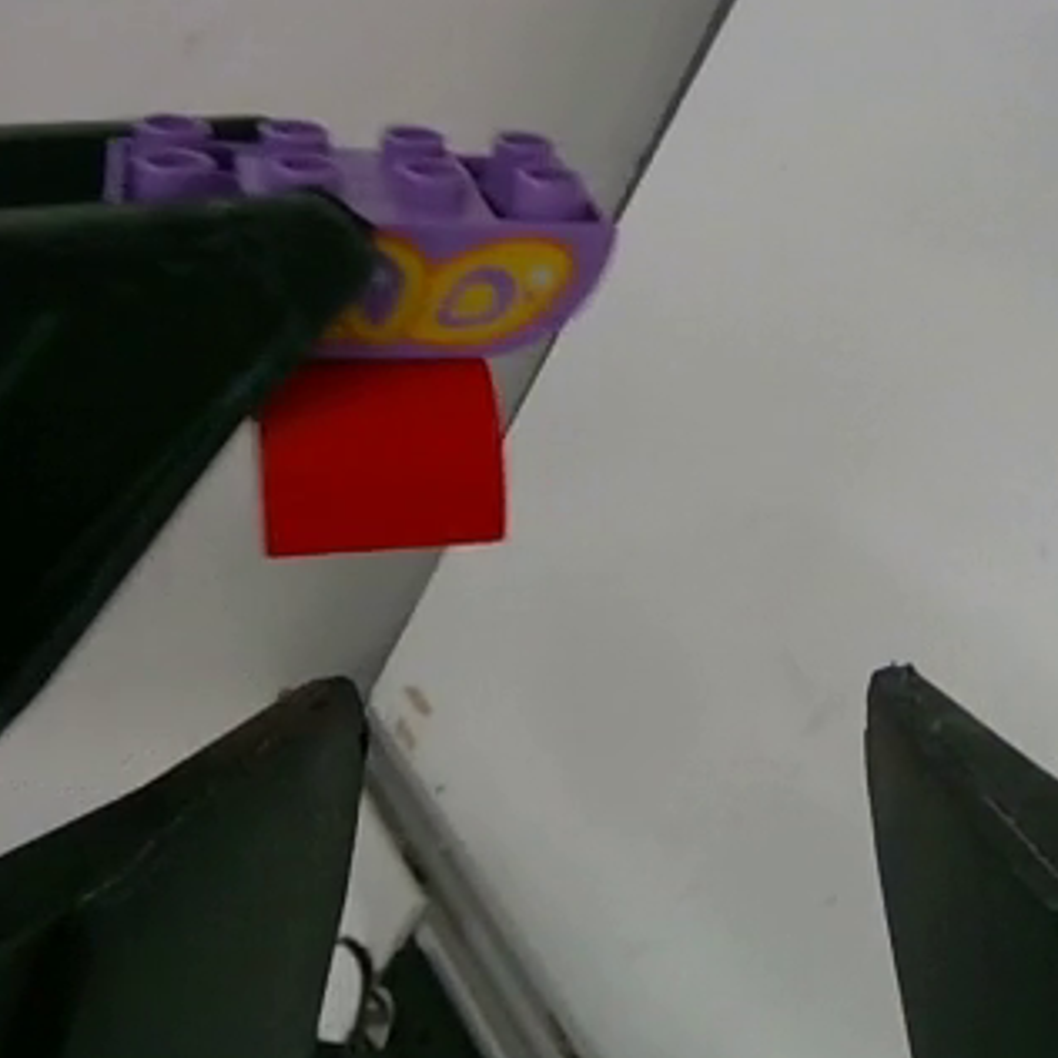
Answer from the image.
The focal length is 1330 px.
Input: What's the actual width across the red block at (380, 453), in mm?
Output: 31
Input: How far does the camera sit from the red block at (380, 453), in mm?
Output: 172
